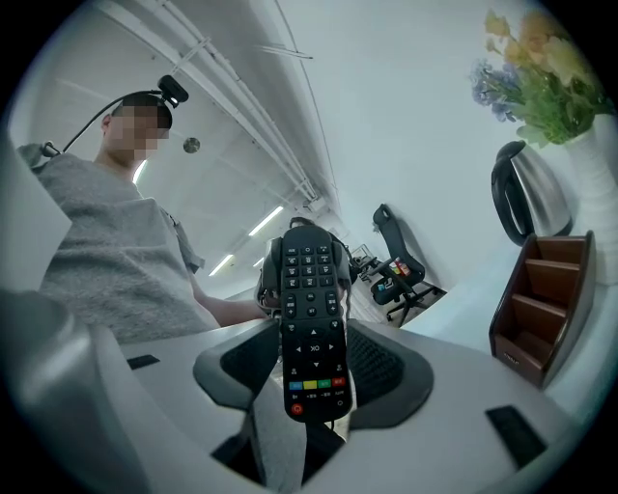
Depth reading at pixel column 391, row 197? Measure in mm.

1127

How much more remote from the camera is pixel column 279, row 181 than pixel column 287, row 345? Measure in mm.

3523

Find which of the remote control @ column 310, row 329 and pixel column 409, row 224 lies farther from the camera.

pixel column 409, row 224

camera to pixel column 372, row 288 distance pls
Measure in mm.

1590

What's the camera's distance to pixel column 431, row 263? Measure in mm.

1135

